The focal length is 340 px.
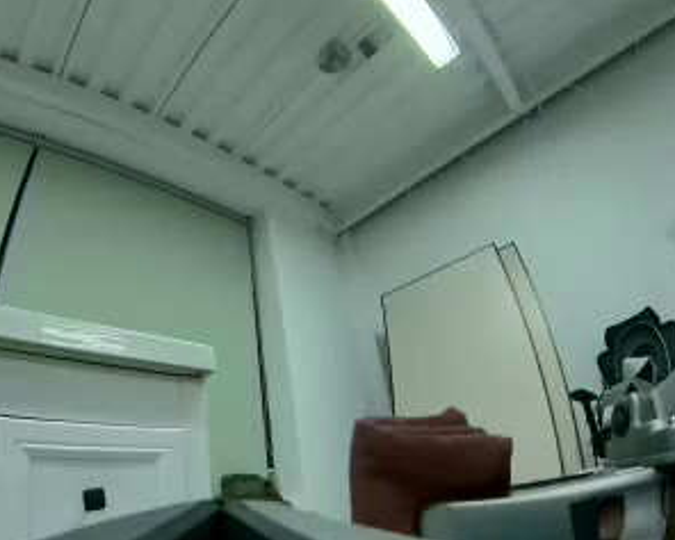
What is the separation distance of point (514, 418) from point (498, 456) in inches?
79.55

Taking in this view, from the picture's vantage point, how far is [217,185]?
249.9cm

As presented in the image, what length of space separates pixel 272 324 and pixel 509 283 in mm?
1523

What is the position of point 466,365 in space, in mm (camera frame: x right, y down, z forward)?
(785, 541, 2076)

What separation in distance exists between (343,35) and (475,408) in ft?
7.573

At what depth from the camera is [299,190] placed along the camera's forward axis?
10.157 ft

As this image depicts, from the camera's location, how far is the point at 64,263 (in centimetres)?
142.4

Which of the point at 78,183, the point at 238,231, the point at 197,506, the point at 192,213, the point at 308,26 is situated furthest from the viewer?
the point at 238,231

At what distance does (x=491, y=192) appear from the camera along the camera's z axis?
8.828 ft

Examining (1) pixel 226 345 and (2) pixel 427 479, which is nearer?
(2) pixel 427 479

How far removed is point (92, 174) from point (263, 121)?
1.254 meters

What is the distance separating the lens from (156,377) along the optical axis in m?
0.484

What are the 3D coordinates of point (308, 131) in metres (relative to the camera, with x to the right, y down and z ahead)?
(-0.173, -1.045, 2.593)

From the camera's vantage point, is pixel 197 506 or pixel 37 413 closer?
pixel 197 506

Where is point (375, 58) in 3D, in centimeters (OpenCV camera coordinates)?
(31.2, -137.8, 223.1)

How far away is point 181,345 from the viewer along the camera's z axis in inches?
20.28

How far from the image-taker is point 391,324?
8.150ft

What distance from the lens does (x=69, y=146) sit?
178.1 centimetres

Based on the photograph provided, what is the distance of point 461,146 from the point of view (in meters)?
2.847

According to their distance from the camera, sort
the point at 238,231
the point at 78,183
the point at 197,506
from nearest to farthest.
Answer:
the point at 197,506
the point at 78,183
the point at 238,231

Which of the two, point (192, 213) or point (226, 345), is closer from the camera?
point (226, 345)

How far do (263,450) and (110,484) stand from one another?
172.0 cm

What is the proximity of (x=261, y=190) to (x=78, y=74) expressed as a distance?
1546mm
